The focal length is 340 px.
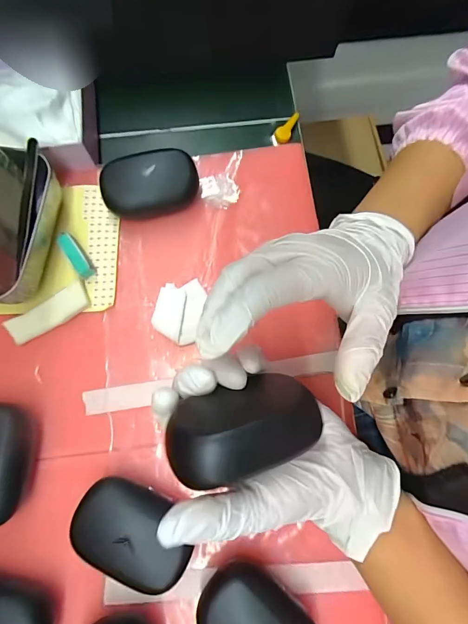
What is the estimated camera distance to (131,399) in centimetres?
28.7

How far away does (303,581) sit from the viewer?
0.857 feet

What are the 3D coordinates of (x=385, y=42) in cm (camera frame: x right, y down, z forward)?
(34.1, -60.5, 77.5)

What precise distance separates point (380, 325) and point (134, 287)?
0.211 metres

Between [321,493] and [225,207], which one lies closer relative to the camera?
[321,493]

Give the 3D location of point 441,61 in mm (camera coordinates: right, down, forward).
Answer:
(480, -580, 798)

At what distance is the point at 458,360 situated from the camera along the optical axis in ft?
0.653

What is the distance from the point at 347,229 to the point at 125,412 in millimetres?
226

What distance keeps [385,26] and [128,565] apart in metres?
1.013

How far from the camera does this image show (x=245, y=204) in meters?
0.333

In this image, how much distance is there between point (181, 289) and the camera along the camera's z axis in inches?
12.08

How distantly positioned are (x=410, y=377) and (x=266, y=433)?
10.2 cm

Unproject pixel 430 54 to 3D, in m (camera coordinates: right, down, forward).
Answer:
(0.450, -0.589, 0.789)

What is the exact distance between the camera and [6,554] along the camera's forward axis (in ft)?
0.848

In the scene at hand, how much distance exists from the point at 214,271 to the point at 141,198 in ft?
0.295

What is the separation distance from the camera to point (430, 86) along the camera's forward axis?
0.854 m

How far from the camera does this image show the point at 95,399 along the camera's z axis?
285 millimetres

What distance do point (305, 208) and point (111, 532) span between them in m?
0.315

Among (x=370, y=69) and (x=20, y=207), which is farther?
(x=370, y=69)

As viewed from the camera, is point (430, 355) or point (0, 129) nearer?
point (430, 355)

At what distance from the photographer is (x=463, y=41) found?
0.774m

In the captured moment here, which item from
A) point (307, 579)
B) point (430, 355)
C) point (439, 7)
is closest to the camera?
point (430, 355)

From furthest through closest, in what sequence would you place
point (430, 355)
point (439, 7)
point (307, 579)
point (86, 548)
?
point (439, 7) > point (307, 579) > point (86, 548) > point (430, 355)
